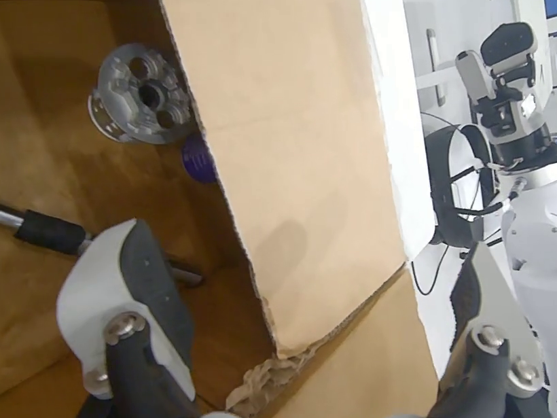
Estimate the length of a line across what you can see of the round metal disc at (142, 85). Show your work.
Physical size ≈ 5.6 cm
Endpoints: (139, 141), (145, 46)
Size in pixels = √((145 - 139)² + (141 - 46)²) = 95 px
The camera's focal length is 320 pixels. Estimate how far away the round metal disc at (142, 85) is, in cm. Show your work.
Distance = focal length · physical size / size in pixels = 320 · 5.6 / 95 = 18.9 cm
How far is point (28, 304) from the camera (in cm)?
19.2
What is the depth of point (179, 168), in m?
0.26
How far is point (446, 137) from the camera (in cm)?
172.3
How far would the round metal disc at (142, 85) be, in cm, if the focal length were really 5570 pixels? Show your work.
Distance = focal length · physical size / size in pixels = 5570 · 5.6 / 95 = 328.3 cm
